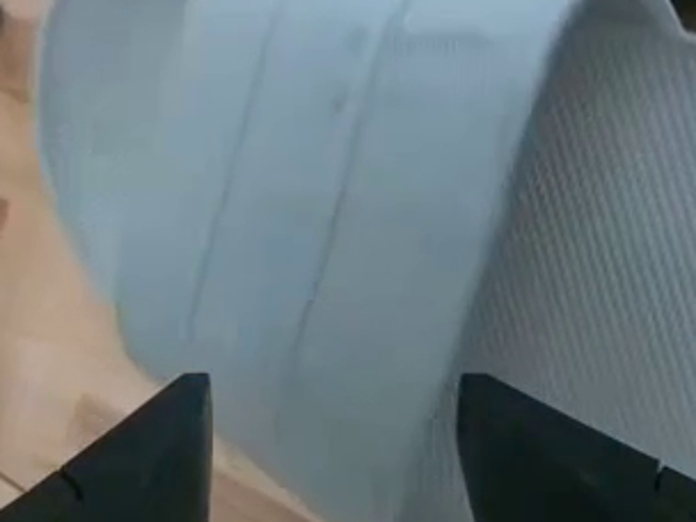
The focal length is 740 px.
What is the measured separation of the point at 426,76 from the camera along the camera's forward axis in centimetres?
10.8

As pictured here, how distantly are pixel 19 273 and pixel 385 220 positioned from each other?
0.496 ft

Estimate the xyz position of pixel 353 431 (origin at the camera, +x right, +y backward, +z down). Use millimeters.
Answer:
(1, -118, 27)

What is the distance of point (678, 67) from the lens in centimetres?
13.9

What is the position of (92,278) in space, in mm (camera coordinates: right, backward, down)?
(-60, -171, 4)

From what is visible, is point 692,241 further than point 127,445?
Yes

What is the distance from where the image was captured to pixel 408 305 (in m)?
0.11

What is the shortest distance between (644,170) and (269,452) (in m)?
0.09

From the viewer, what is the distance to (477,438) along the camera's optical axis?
102mm

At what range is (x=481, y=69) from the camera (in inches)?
4.12

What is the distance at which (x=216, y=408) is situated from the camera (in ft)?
0.44

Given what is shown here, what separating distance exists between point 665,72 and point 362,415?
8.3 centimetres

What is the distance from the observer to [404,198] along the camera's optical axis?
0.361 feet

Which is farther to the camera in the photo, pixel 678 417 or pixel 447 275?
pixel 678 417

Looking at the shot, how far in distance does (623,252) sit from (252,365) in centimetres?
7.4

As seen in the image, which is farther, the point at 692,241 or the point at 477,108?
the point at 692,241

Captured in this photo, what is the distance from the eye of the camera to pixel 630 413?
149mm

